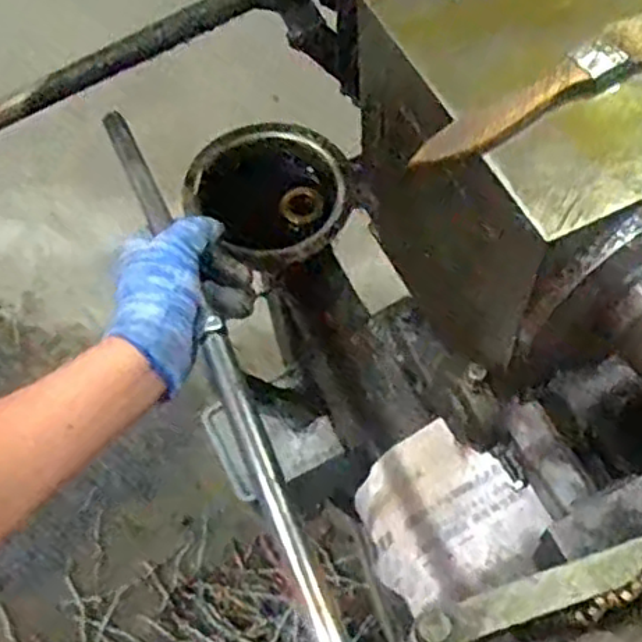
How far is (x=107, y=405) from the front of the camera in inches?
18.25

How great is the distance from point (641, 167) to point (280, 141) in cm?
37.3

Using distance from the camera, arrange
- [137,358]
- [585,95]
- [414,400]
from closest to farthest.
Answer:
[585,95] → [137,358] → [414,400]

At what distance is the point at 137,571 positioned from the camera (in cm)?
129.2

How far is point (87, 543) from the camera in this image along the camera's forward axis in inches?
51.54

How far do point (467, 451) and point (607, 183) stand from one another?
0.268 m

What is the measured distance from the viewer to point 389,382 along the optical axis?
0.649 m

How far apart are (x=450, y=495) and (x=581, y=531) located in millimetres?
146

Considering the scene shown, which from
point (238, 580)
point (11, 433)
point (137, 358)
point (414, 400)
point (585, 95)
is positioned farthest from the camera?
point (238, 580)

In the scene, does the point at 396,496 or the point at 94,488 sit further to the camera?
the point at 94,488

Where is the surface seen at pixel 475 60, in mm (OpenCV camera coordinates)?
(76, -127, 397)

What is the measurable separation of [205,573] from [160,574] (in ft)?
0.233

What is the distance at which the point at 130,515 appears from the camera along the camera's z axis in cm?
132.2

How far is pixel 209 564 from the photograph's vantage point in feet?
4.207

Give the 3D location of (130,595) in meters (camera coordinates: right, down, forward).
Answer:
(-0.290, 0.417, 1.279)

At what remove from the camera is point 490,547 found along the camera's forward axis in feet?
1.832

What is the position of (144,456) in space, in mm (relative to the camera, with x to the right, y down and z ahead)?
(-281, 214, 1325)

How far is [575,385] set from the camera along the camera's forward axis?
50.4 cm

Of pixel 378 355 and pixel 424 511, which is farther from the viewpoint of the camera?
pixel 378 355

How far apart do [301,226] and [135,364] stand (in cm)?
24.3

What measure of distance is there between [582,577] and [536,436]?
10.3 centimetres

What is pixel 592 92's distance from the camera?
1.187ft

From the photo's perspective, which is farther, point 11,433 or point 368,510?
point 368,510
